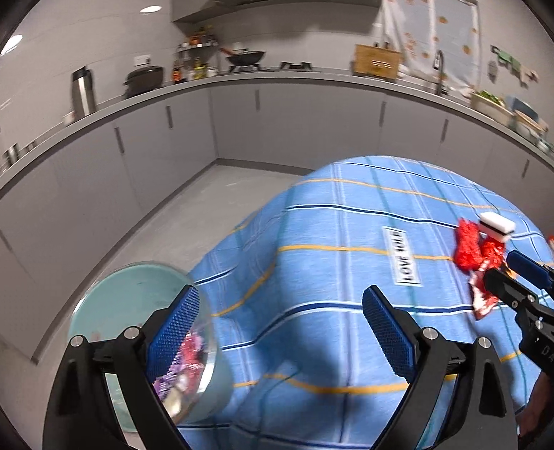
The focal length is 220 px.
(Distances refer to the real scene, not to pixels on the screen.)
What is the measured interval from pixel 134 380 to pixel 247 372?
1.240 ft

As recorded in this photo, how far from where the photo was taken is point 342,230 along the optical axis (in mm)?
278

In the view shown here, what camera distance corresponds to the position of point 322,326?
0.18 metres

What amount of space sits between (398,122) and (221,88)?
126.1 centimetres

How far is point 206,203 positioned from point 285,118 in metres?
0.80

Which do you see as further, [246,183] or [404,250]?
[246,183]

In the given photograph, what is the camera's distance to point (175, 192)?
4.799ft

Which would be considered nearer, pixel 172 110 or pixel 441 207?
pixel 441 207

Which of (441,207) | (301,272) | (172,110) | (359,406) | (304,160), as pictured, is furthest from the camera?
(304,160)

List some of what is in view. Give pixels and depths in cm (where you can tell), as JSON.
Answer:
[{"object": "pale green bin", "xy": [136, 315], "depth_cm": 29.2}, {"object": "white label", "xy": [403, 258], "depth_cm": 24.0}, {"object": "thermos", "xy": [83, 89]}]

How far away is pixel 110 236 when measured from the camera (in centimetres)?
98.6

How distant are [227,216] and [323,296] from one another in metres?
1.18

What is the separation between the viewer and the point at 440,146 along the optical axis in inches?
42.71

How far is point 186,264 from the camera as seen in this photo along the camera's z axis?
1.04m

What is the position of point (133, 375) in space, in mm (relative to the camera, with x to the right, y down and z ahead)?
(-44, 45, 45)

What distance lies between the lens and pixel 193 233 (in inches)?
47.65

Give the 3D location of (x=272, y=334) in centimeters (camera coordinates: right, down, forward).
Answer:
(-0.7, 15.0, 27.7)

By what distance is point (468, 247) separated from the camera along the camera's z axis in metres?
0.22
